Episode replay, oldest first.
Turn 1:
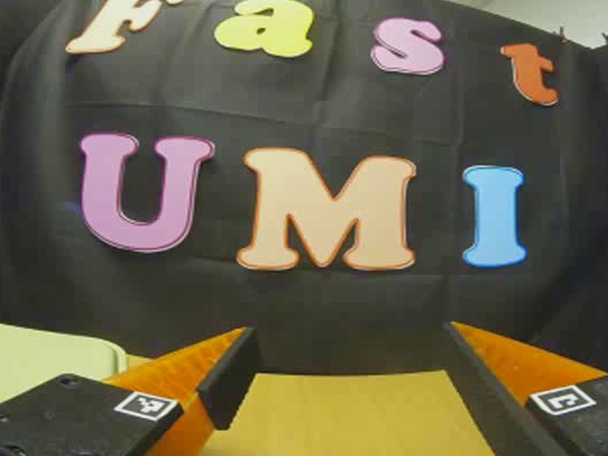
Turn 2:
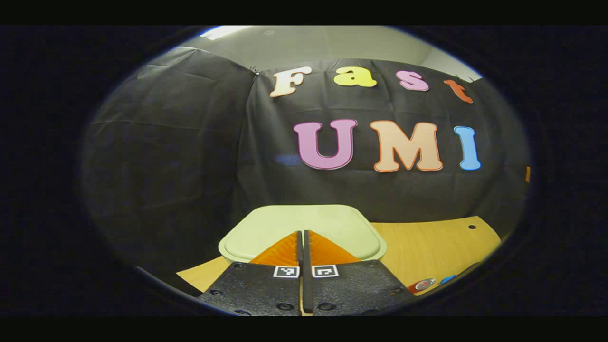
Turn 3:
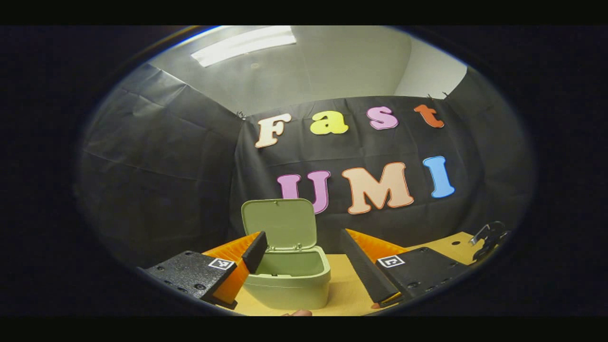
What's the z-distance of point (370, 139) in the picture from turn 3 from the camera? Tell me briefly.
Point (370, 139) in the picture from turn 3 sits about 29.2 inches away.
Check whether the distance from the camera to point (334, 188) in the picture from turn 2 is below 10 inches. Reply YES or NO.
NO.
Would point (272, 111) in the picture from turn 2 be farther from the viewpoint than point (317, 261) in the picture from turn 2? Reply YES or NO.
YES.
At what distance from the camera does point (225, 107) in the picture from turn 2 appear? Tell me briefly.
Estimated at 27.1 inches.
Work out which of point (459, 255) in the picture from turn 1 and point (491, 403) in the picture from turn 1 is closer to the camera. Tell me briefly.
The closer one is point (491, 403) in the picture from turn 1.
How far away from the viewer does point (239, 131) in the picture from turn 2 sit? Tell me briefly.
31.7 inches, roughly.
